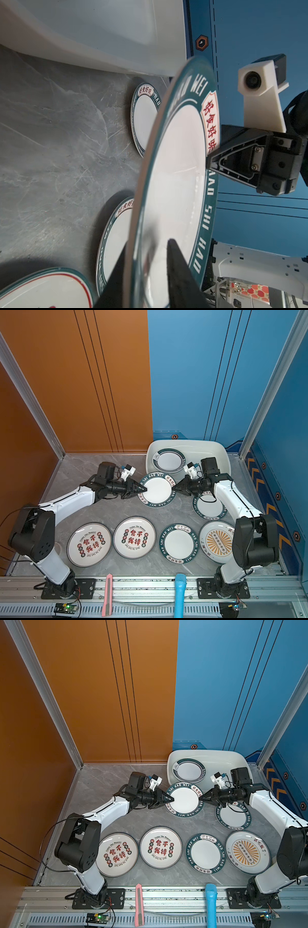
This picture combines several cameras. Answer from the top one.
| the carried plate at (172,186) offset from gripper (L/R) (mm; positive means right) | +17 |
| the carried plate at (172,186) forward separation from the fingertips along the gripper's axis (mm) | 39 |
